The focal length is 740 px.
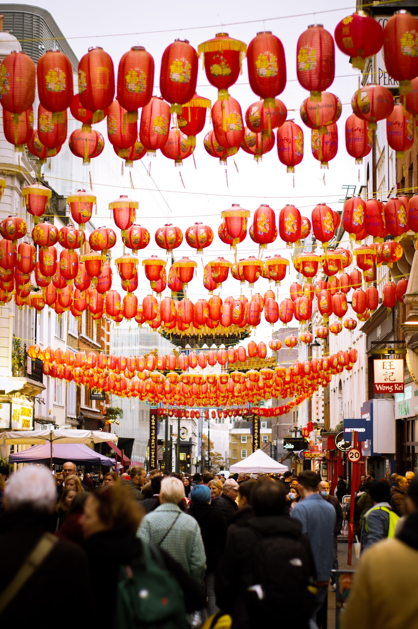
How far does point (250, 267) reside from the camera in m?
16.2

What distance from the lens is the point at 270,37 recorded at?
8.40 m

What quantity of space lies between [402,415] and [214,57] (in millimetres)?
17065

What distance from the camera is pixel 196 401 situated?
4244cm

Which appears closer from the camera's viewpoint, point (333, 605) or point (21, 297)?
point (333, 605)

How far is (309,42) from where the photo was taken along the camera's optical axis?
27.3 feet

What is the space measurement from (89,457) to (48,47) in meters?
36.7

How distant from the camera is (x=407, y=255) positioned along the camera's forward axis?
17234 mm

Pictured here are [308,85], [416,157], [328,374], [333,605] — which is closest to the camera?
[308,85]

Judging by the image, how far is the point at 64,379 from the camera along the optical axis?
33531mm

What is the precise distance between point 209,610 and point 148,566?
480 cm

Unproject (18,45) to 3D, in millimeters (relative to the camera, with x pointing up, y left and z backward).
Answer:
(8509, 6030, -23375)

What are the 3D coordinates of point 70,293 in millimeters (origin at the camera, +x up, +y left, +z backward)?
(581, 3751, -20000)

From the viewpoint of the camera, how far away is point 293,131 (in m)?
10.7

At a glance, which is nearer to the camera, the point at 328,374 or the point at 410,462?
the point at 410,462

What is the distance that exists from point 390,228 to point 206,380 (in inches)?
936

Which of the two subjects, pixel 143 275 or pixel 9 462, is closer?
pixel 9 462

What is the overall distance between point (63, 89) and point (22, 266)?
7567 millimetres

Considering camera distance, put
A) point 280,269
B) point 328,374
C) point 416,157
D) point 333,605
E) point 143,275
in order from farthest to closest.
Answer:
point 143,275, point 328,374, point 416,157, point 280,269, point 333,605

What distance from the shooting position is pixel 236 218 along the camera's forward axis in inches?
526

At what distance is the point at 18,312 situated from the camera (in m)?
27.5

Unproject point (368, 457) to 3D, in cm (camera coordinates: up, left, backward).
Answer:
(-595, -664, -3075)

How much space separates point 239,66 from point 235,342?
4618cm
